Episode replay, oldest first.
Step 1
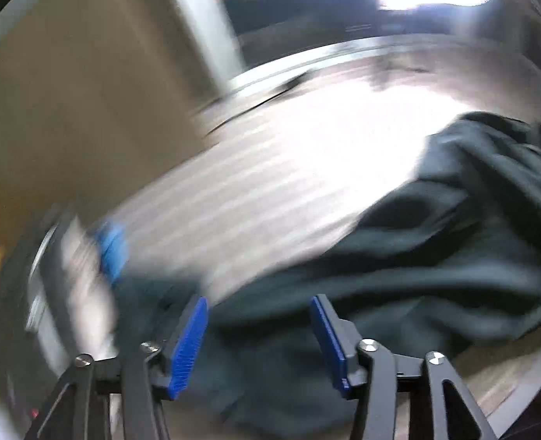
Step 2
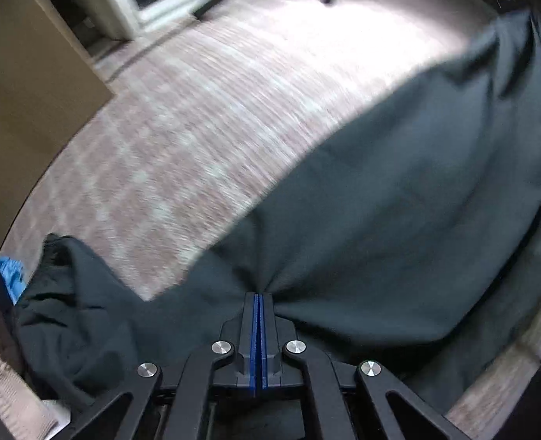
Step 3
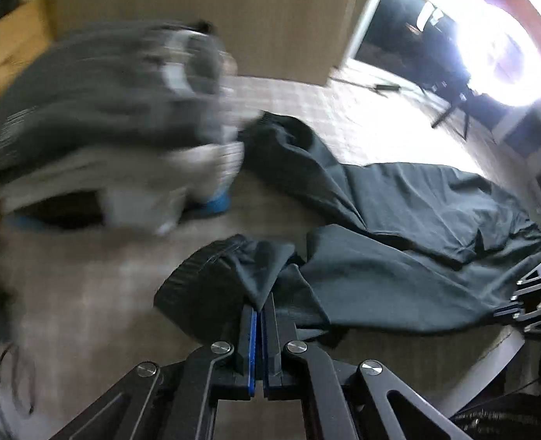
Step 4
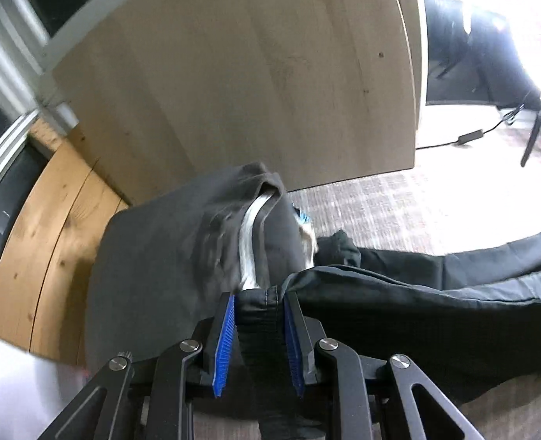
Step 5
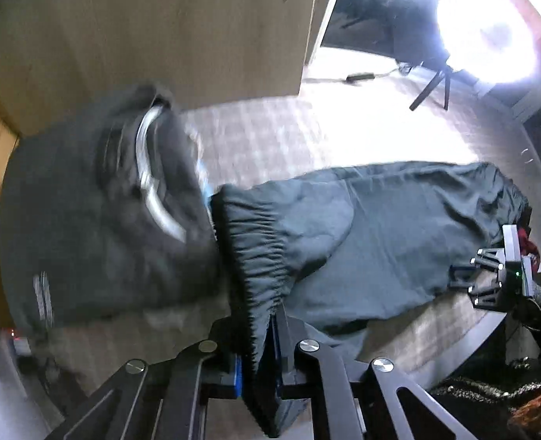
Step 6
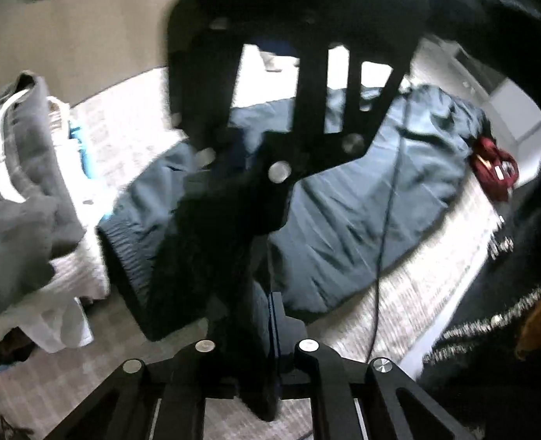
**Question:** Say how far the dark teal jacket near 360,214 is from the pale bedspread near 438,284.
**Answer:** 228 mm

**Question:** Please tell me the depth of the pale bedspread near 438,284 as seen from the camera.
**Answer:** 330 mm

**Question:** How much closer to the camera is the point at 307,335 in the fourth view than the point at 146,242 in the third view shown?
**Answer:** 146 mm

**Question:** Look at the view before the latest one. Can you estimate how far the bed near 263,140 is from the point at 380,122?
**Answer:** 283 mm

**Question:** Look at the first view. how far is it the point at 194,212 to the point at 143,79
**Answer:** 208 mm

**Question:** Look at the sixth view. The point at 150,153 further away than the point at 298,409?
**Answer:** Yes

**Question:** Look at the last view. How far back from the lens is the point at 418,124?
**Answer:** 367 mm

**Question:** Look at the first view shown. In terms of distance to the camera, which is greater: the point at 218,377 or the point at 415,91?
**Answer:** The point at 415,91

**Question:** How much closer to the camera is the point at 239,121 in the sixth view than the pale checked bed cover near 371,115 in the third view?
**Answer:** 178 mm

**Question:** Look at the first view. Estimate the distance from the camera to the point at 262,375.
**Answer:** 153 mm

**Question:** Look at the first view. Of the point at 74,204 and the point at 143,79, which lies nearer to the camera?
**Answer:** The point at 143,79

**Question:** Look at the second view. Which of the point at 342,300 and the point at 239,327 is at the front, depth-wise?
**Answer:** The point at 239,327

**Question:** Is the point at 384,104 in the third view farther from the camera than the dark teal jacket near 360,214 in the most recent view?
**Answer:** Yes

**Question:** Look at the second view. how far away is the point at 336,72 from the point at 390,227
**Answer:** 206 mm

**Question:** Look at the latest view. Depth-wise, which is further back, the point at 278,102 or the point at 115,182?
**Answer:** The point at 278,102

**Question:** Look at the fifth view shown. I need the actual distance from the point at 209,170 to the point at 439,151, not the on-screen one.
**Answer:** 565 mm

